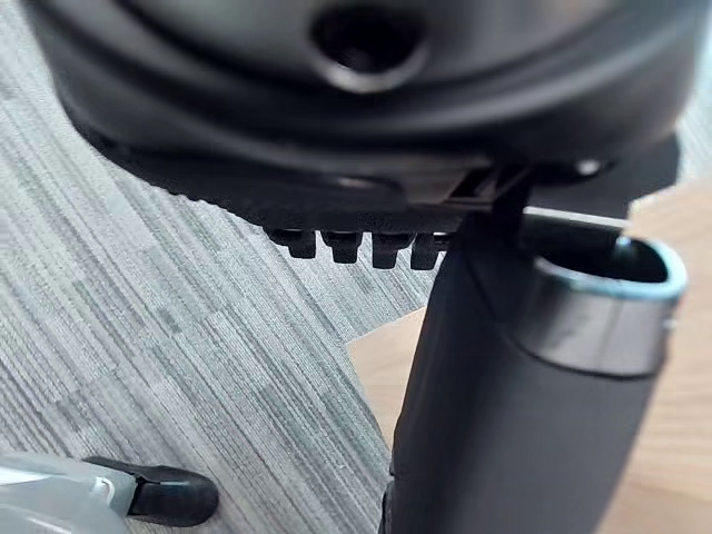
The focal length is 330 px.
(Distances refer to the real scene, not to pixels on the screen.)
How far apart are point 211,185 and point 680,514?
32.8 centimetres

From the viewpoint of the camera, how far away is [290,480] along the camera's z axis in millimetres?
552

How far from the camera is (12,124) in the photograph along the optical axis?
518mm

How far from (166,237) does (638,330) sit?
664 millimetres

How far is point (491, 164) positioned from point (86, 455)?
63.4 cm

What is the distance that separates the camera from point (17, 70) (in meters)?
0.539

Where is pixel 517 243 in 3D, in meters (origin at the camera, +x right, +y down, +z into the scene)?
(0.020, -0.005, 0.045)

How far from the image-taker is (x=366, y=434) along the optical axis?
24.64 inches

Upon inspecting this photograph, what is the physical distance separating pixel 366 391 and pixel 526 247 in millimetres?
572

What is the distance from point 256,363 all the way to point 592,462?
596 mm

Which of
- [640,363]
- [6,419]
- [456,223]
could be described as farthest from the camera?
[6,419]

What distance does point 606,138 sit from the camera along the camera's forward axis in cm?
4.2

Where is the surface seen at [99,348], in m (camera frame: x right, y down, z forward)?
(-0.404, 0.099, 0.492)

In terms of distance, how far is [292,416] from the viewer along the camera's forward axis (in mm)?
579

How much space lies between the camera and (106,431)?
470 mm

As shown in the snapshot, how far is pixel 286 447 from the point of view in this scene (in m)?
0.562

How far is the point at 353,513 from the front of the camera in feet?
1.893

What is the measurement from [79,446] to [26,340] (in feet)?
0.547

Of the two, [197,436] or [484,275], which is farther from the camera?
[197,436]

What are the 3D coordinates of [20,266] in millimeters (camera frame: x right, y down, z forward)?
(-513, -23, 477)

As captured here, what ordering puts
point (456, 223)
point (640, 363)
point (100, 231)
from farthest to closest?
point (100, 231)
point (456, 223)
point (640, 363)

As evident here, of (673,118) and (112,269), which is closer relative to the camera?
(673,118)
